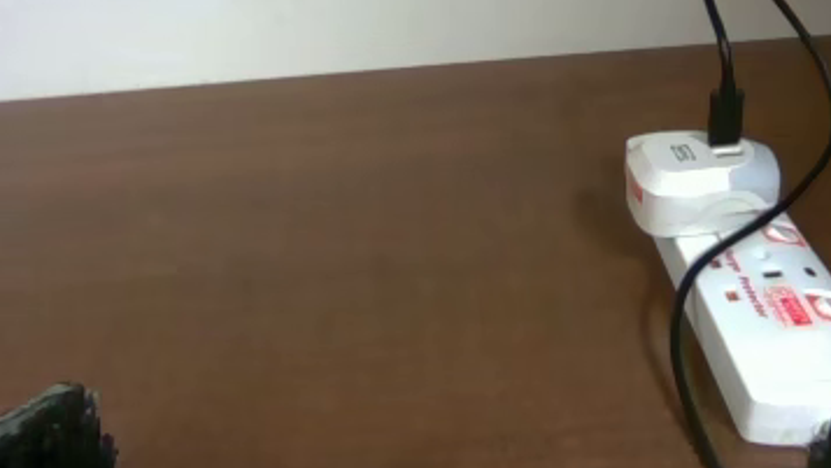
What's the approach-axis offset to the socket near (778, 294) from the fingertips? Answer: The socket near (778, 294): 19.8 centimetres.
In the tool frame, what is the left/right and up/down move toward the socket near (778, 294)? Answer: Shift 13.2 centimetres right and 11.9 centimetres down.
